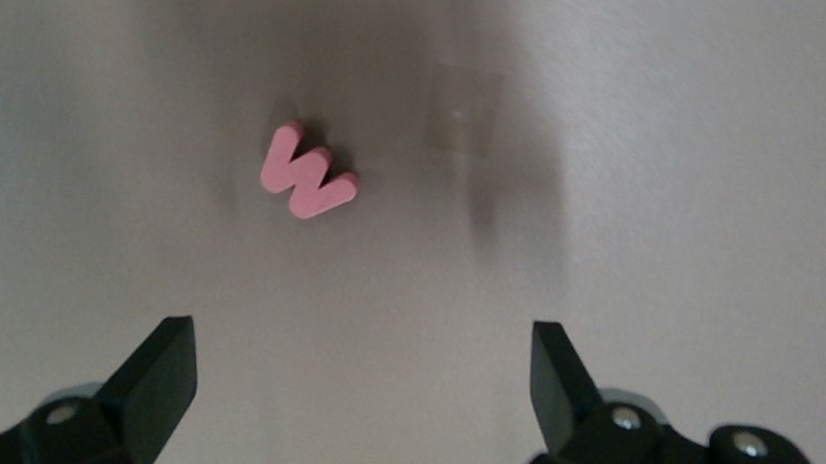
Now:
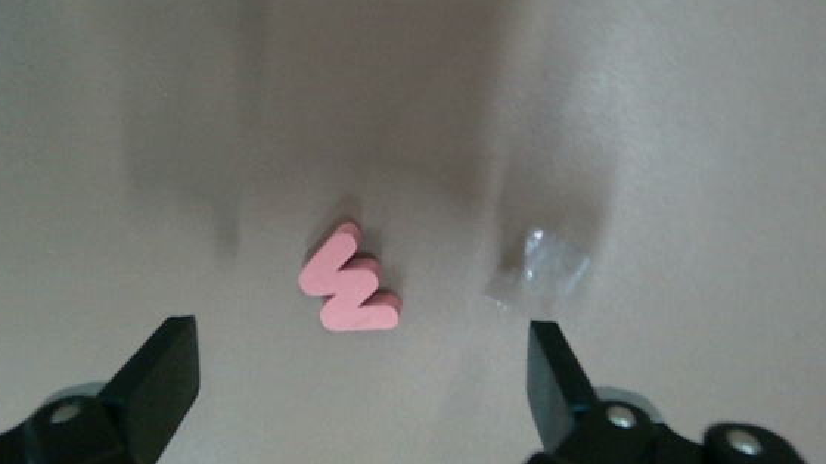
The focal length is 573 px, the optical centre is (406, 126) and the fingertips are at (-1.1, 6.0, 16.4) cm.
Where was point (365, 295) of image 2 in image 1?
[321, 176]
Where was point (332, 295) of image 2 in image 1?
[293, 186]
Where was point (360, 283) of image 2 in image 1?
[313, 167]
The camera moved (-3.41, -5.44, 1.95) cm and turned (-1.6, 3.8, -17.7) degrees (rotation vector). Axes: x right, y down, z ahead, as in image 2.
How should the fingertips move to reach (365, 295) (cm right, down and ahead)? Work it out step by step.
Match in image 1: (321, 176)
Lens distortion: small
With the camera's turn undone = (321, 176) rotated by (1.6, -3.8, 17.7) degrees = (274, 126)
Shift in y = 126 - 295 = -169 px
Pixels from centre = 126 - 126 = 0 px
Depth = (focal length · move down - pixels from centre · move ahead) / shift = (573 · (-5.44) - 0 · 1.95) / (-169) = (-3117.12 - 0) / (-169) = -3117.12 / (-169) = 18.4 cm
Right of the camera = (x - centre x) · depth / focal length = (365 - 406) · 18.4 / 573 = -1.3 cm
Down from the camera = (y - centre y) · depth / focal length = (295 - 126) · 18.4 / 573 = 5.4 cm
From the fingertips = (right, down, depth) - fingertips = (-1.3, 5.4, 18.4) - (-1.1, 6.0, 16.4) = (-0.2, -0.6, 2.0) cm
Between the fingers? no
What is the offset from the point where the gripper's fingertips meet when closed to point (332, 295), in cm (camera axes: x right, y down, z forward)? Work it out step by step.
Match in image 1: (293, 186)
Lens distortion: small
With the camera's turn undone = (293, 186) rotated by (1.6, -3.8, 17.7) degrees = (243, 127)
Shift in y = 127 - 295 = -168 px
Pixels from centre = 127 - 126 = 1 px
Depth = (focal length · move down - pixels from centre · move ahead) / shift = (573 · (-5.44) - 1 · 1.95) / (-168) = (-3117.12 - 1.95) / (-168) = -3119.07 / (-168) = 18.6 cm
Right of the camera = (x - centre x) · depth / focal length = (332 - 406) · 18.6 / 573 = -2.4 cm
Down from the camera = (y - centre y) · depth / focal length = (295 - 126) · 18.6 / 573 = 5.5 cm
From the fingertips = (right, down, depth) - fingertips = (-2.4, 5.5, 18.6) - (-1.1, 6.0, 16.4) = (-1.3, -0.5, 2.2) cm
Between the fingers? no
